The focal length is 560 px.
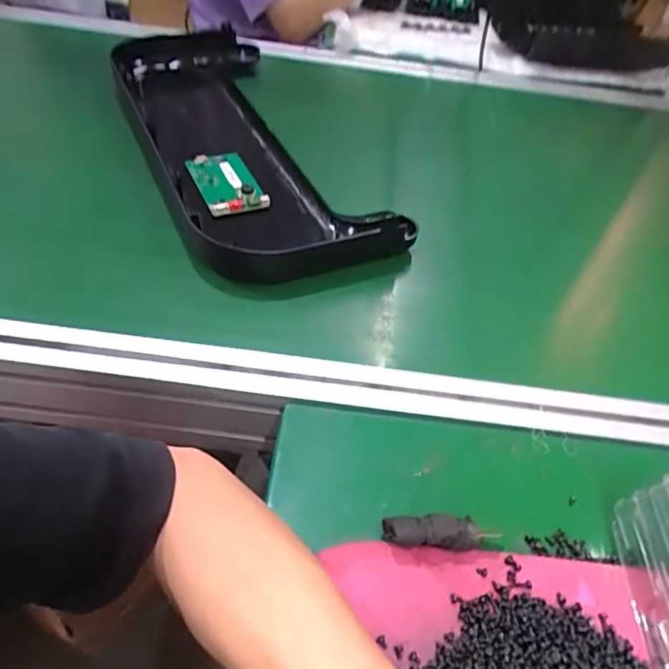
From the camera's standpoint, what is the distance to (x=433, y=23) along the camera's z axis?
0.88 metres

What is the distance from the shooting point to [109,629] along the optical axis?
0.93 meters

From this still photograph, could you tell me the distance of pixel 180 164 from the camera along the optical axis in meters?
0.61

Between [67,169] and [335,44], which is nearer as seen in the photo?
[67,169]

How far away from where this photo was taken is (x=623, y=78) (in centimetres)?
85.9

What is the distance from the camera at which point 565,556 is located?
0.35 metres

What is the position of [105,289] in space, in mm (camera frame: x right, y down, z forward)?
(-275, -54, 668)

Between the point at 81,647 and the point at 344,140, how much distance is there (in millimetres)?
963

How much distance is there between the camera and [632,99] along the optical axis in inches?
33.48

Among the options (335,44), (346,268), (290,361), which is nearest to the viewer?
(290,361)

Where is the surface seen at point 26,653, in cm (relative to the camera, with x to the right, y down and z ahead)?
(-49.1, 50.9, 88.9)

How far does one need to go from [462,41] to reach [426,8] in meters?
0.12

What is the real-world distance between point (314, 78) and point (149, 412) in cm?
61.1

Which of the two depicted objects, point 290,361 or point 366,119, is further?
point 366,119

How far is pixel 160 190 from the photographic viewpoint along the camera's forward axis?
54.1cm

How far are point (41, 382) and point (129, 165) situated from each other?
219mm

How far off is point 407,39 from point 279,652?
845 millimetres

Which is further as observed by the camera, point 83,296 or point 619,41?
point 619,41

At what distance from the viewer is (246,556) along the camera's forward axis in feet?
0.94

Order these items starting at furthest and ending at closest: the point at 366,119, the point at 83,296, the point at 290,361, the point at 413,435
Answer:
the point at 366,119 → the point at 83,296 → the point at 290,361 → the point at 413,435

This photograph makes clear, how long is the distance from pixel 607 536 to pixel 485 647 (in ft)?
0.40

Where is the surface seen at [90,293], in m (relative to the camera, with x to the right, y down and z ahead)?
(-0.295, -0.050, 0.673)

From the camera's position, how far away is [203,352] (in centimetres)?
44.8
